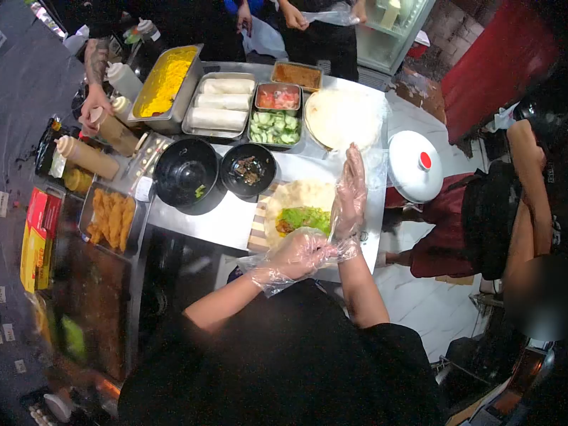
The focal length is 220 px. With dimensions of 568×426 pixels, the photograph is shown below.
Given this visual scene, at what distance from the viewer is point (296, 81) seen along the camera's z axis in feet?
2.057

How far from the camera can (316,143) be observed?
620 mm

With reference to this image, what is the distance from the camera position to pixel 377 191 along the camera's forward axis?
61.0cm

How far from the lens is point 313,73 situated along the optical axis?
0.631 metres

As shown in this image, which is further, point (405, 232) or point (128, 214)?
point (405, 232)

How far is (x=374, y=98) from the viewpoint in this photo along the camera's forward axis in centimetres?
63.8

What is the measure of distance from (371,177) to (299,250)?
404mm

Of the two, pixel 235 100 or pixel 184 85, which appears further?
pixel 235 100

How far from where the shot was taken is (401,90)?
1599 mm

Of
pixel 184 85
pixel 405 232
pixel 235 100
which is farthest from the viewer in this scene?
pixel 405 232

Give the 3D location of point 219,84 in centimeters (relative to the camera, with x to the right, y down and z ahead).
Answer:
(-19.8, -41.0, 58.6)

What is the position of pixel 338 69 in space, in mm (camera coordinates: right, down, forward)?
(292, -718, 903)

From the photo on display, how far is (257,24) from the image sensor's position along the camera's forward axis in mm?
679

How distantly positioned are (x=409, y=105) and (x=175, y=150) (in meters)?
1.992

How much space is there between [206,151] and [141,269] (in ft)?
1.400

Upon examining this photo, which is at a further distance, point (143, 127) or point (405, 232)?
point (405, 232)

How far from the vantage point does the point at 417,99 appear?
5.186 feet

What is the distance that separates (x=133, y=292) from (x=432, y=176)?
1.090m

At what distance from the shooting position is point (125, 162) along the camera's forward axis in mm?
618

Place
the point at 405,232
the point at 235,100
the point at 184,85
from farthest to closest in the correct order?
the point at 405,232
the point at 235,100
the point at 184,85

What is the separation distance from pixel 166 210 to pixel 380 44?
1702mm

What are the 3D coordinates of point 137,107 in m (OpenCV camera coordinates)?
(-0.440, -0.321, 0.495)

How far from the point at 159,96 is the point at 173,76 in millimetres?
100
